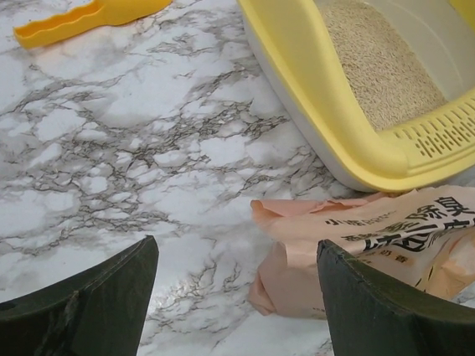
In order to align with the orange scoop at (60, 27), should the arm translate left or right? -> left
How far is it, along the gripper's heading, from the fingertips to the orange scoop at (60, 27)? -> 14.6 in
